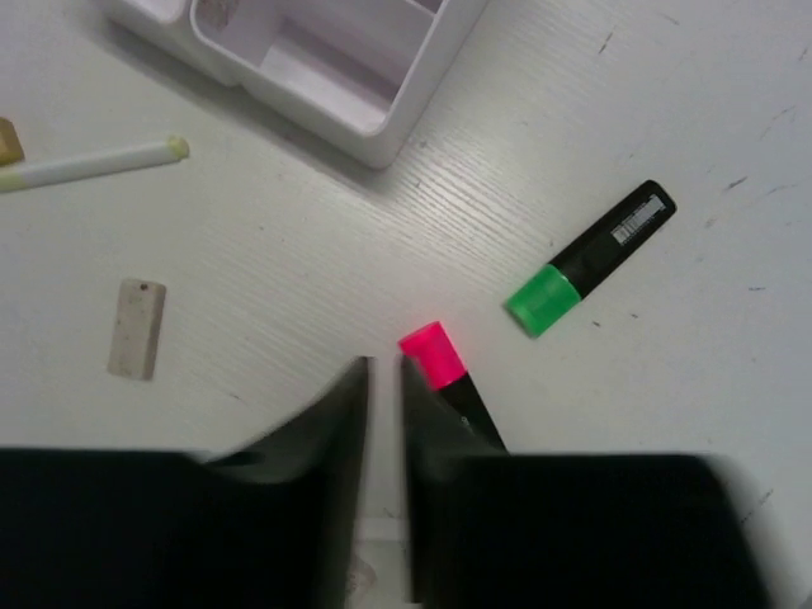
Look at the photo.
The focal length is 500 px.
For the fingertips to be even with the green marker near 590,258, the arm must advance 10.9 centimetres.
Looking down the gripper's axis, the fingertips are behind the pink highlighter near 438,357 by 6.8 centimetres.
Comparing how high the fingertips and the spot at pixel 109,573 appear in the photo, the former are higher.
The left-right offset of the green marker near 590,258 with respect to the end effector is 10.4 centimetres right.
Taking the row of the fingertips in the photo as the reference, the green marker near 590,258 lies above it.
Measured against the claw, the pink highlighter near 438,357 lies right.
